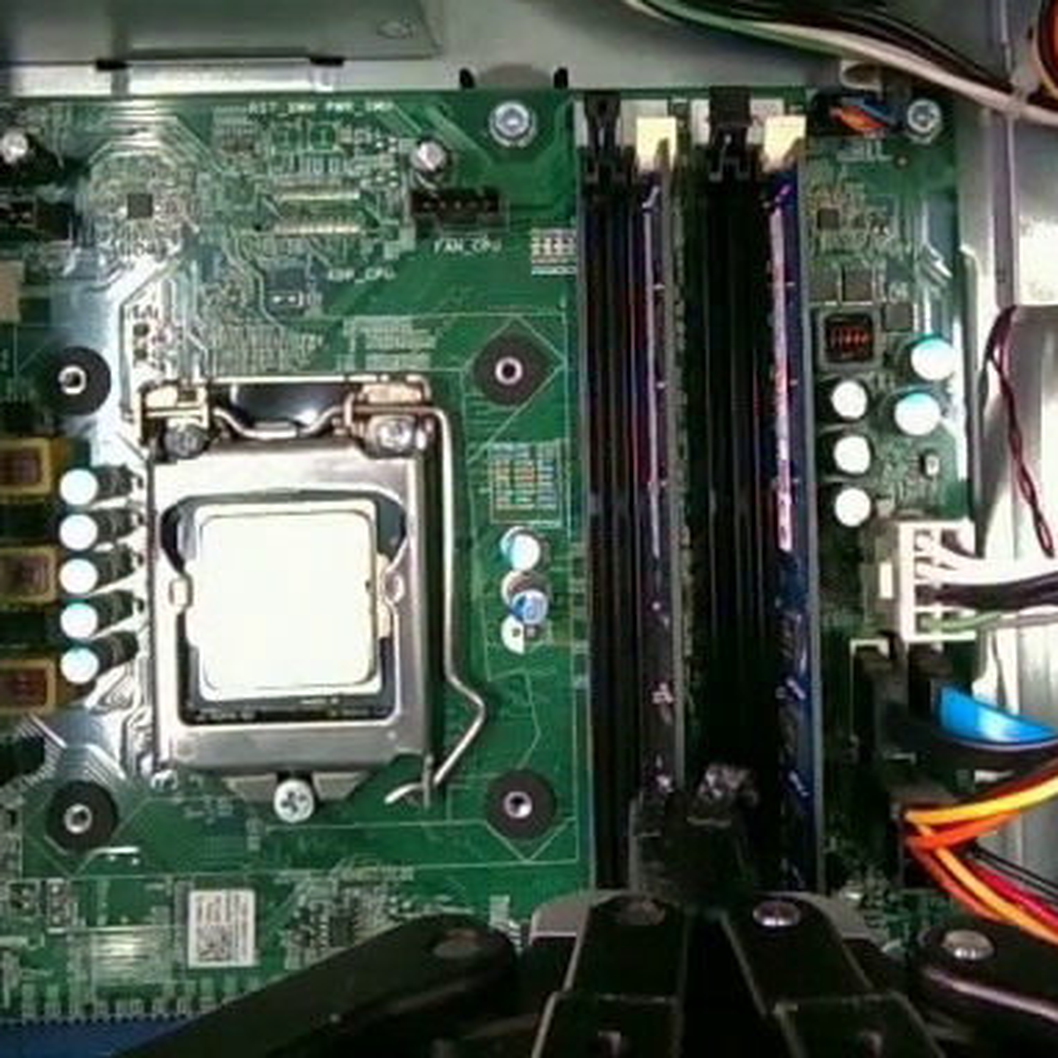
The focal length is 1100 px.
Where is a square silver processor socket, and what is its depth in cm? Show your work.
Pixel: (283, 621)
Opposite edges: (286, 499), (286, 699)
Apparent size = 699 - 499 = 200 px
Physical size ≈ 3.3 cm
Depth = focal length · physical size / apparent size = 1100 · 3.3 / 200 = 18.1 cm
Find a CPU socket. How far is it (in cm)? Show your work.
Pixel: (297, 547)
Opposite edges: (295, 379), (302, 773)
Apparent size = √((302 - 295)² + (773 - 379)²) = 394 px
Physical size ≈ 6.6 cm
Depth = focal length · physical size / apparent size = 1100 · 6.6 / 394 = 18.4 cm
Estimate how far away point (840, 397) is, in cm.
18.2
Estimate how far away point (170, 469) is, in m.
0.18
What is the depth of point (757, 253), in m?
0.18
